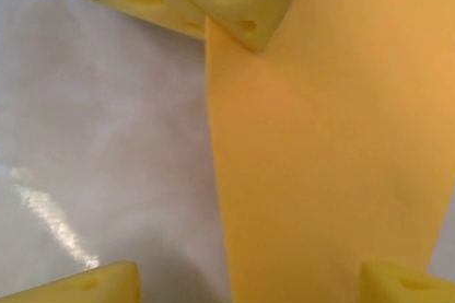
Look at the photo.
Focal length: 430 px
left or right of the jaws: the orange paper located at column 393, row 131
right
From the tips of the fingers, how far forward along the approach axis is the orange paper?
5.3 cm
